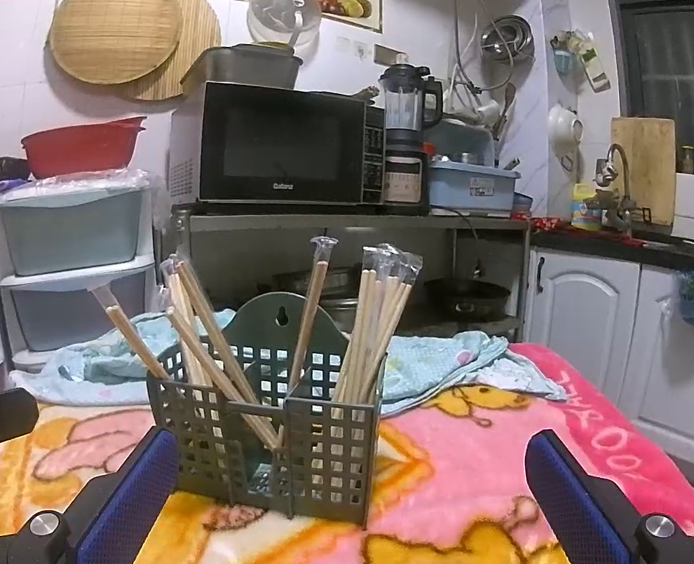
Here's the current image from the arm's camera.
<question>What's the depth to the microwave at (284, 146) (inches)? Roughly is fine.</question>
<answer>About 36 in</answer>
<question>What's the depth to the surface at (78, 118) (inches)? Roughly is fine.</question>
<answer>About 37 in</answer>
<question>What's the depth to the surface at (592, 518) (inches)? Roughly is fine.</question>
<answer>About 3 in</answer>
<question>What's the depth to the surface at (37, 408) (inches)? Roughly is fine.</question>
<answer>About 5 in</answer>
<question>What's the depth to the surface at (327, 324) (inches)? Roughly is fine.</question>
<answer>About 14 in</answer>
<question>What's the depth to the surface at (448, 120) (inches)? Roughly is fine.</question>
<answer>About 55 in</answer>
